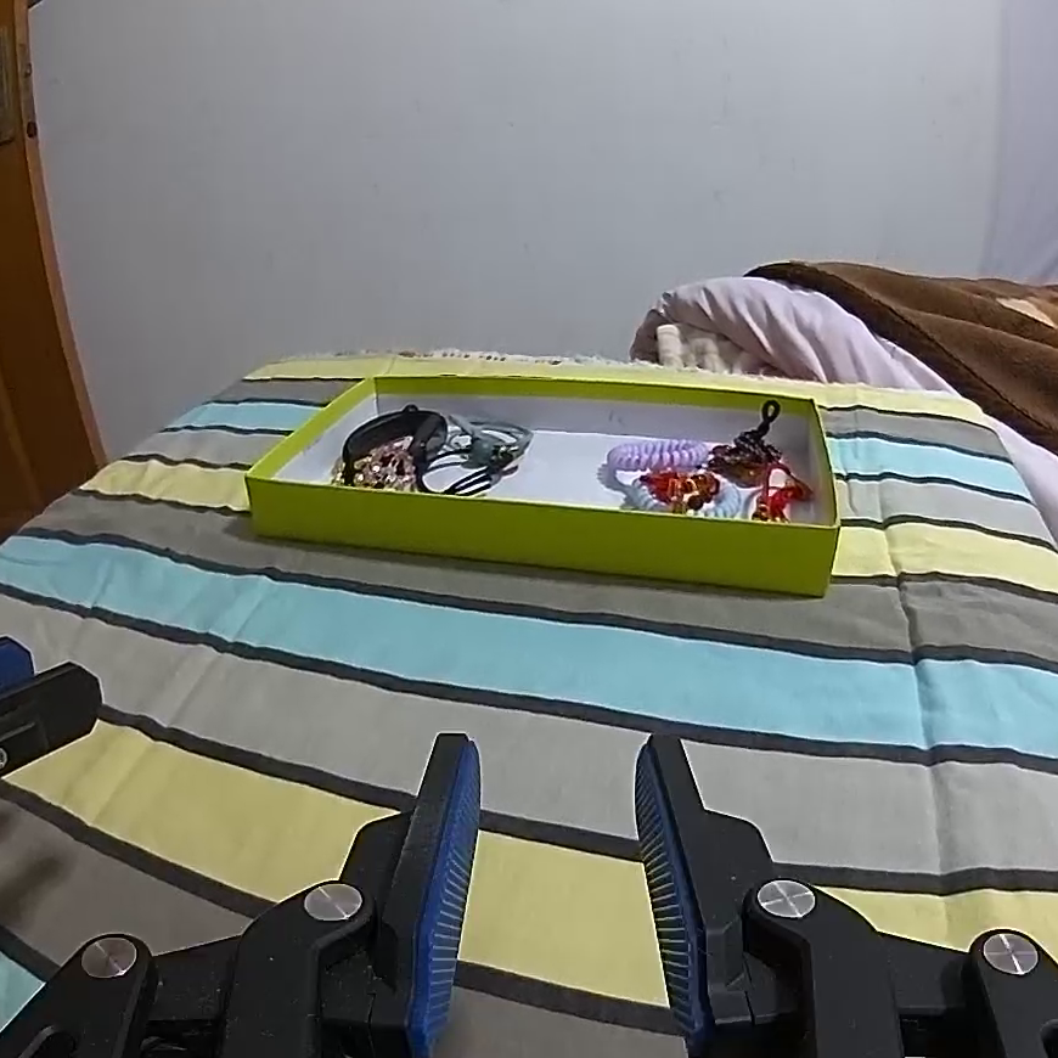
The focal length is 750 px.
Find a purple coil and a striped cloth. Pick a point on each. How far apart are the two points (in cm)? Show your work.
Purple coil: pixel (641, 454), depth ≈ 39.7 cm
Striped cloth: pixel (924, 733), depth ≈ 23.6 cm
Difference across the image ≈ 14.6 cm
Depth difference = 39.7 − 23.6 = 16.1 cm
Distance = √(difference across the image² + depth difference²) = √(14.6² + 16.1²) = 21.7 cm
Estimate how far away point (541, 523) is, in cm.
31.5
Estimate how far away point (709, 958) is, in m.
0.072
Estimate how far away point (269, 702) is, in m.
0.264
